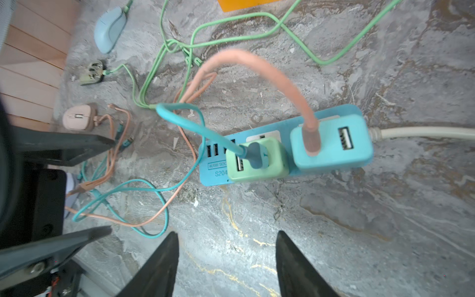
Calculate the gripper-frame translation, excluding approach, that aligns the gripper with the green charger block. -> 3.2 centimeters to the right; 2.7 centimeters up
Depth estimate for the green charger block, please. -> 10.8 centimeters
